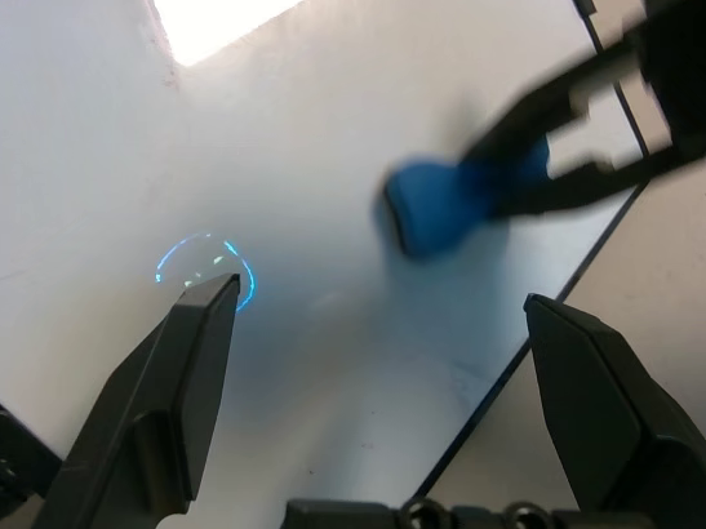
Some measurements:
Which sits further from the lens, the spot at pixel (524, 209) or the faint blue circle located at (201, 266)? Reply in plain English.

Of the faint blue circle located at (201, 266) and the spot at pixel (524, 209), the camera is farther from the spot at pixel (524, 209).

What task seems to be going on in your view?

Another gripper seems to be wiping a whitish board with a blue eraser.

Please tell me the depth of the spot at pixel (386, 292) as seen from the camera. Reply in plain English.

From the viewpoint of this photo, the spot at pixel (386, 292) is 199 mm away.

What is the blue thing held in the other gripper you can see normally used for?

It looks like an eraser, which is normally used to wipe marks off a board.

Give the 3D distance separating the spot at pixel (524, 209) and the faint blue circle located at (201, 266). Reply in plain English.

From the spot at pixel (524, 209) to the faint blue circle located at (201, 266) it is 121 mm.

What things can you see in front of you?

I can see a shiny whitish board with a dark edge, a blue object held by another black gripper, a glowing blue ring of light, and my own black gripper fingers.

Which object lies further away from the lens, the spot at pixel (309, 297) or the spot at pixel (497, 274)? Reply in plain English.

Of the spot at pixel (309, 297) and the spot at pixel (497, 274), the camera is farther from the spot at pixel (497, 274).

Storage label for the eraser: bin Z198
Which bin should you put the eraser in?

Bin Z198

